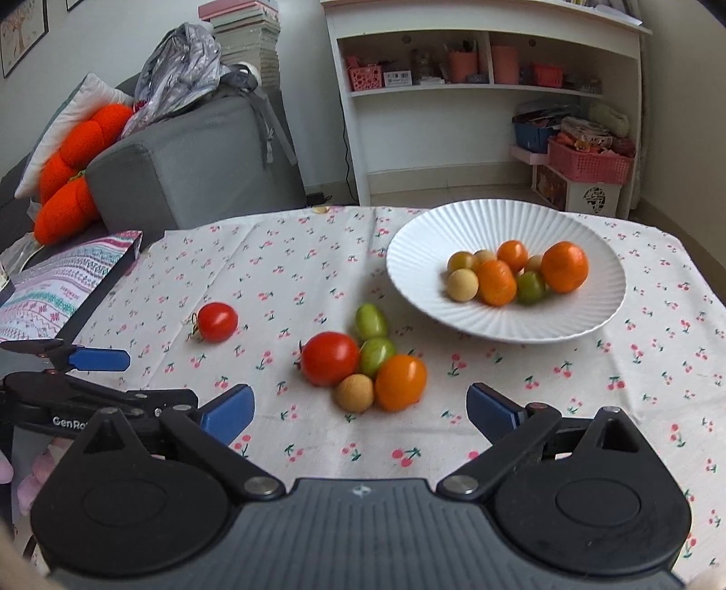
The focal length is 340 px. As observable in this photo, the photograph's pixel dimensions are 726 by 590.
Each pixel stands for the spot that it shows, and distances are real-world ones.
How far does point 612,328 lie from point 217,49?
0.968 metres

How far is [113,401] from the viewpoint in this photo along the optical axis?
0.136m

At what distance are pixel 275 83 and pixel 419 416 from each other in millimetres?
1189

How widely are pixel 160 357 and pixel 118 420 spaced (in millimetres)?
260

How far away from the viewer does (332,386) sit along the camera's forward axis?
23.8 cm

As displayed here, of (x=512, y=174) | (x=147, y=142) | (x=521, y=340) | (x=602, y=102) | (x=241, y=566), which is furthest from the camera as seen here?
(x=512, y=174)

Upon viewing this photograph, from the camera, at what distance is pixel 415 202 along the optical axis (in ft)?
4.082

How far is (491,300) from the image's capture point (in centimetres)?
25.4

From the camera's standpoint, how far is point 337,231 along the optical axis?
1.343ft

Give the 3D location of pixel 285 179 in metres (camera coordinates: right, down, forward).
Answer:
(-0.244, -0.423, 1.031)

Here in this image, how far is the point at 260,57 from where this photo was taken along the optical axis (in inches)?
31.15

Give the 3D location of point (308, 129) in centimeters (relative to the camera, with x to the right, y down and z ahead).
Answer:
(-19.7, -68.5, 114.9)

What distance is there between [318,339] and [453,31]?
1254mm

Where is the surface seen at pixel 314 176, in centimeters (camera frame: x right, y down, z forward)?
(-18.2, -52.9, 127.7)

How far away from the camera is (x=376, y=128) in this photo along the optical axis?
118.3 centimetres

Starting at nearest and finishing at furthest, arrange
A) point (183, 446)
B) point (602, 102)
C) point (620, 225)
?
point (183, 446)
point (620, 225)
point (602, 102)

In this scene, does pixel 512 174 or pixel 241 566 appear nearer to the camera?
pixel 241 566

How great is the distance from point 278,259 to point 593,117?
120.4cm

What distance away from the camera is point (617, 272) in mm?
223

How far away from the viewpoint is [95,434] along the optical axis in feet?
0.202

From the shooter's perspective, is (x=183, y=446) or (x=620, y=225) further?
(x=620, y=225)

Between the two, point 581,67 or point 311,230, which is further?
point 581,67

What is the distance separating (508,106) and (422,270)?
4.048 feet
